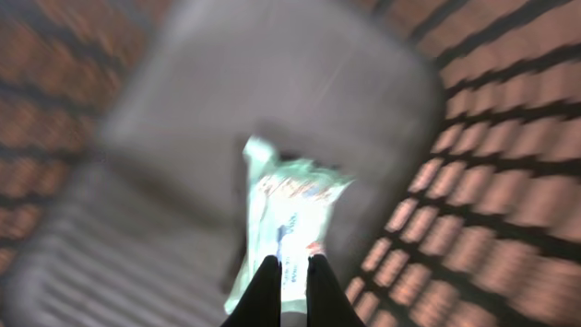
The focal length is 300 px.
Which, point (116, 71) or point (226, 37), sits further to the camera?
point (226, 37)

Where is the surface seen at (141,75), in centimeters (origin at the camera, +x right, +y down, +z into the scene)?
(-11.6, -6.8, 23.2)

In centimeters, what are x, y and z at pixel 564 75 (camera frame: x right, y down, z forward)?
(13.7, -4.4, 14.9)

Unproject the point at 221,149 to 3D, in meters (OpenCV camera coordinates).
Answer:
(-0.057, -0.012, 0.250)

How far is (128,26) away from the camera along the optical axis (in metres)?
0.191

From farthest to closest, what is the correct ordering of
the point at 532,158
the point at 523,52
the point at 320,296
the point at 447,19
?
1. the point at 447,19
2. the point at 523,52
3. the point at 532,158
4. the point at 320,296

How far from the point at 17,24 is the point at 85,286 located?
203 millimetres

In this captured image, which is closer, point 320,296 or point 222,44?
point 320,296

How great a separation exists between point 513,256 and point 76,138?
0.884ft

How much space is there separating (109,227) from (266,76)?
7.03 inches

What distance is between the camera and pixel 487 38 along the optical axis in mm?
184

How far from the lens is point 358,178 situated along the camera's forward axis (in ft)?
0.860

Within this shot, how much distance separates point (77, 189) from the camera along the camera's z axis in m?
0.235

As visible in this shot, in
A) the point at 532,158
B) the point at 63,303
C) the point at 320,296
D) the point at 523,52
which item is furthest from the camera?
the point at 63,303

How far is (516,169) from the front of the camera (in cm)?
15.6

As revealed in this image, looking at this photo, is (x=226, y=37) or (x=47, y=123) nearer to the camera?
(x=47, y=123)

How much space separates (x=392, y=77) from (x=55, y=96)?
0.803 feet

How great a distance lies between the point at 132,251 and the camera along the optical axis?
0.246 metres

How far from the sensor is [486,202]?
0.165 m

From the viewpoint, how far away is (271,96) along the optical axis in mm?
254

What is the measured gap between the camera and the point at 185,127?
246 millimetres

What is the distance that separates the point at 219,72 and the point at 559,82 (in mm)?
221

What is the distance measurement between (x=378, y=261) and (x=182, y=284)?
163 mm
